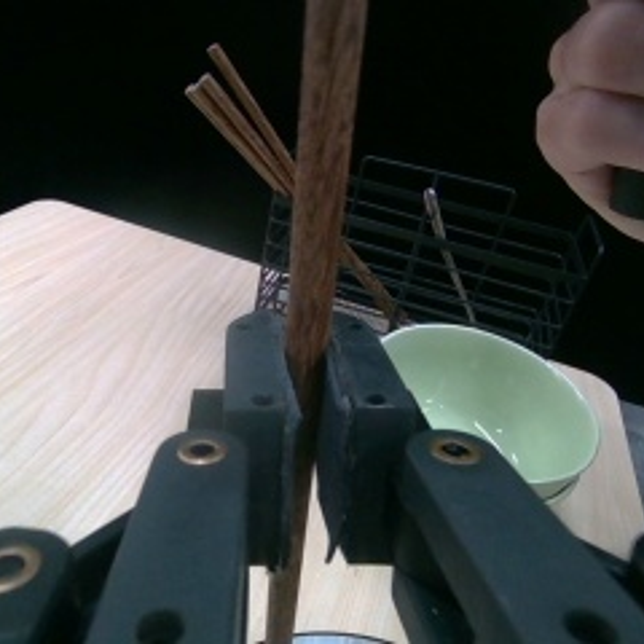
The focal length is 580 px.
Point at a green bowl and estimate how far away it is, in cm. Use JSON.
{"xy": [489, 390], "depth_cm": 35.7}
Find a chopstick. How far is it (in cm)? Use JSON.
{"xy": [248, 132], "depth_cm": 35.4}
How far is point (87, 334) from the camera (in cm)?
44.8
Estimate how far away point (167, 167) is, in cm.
125.9
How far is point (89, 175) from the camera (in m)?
1.37
